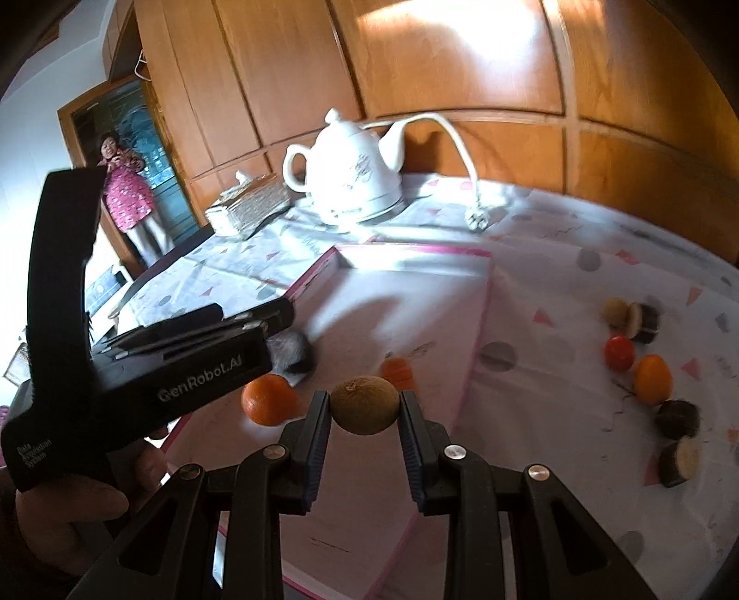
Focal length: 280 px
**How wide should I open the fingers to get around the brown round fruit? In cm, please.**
Just about 3 cm.

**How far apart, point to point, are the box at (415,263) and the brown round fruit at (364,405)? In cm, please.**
About 22 cm, straight-line.

